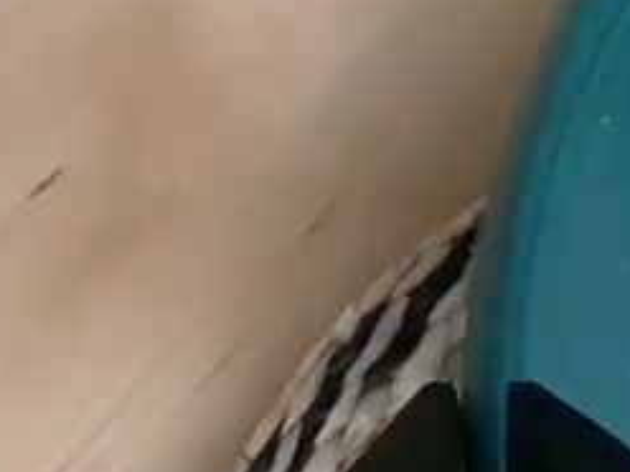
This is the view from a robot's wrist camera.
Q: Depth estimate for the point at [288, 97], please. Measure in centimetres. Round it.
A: 12
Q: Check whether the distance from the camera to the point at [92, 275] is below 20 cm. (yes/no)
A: yes
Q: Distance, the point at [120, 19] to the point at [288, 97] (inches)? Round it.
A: 1
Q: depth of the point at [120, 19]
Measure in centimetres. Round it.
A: 12
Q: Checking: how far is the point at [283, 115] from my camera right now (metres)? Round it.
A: 0.12
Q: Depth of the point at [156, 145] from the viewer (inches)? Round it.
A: 5
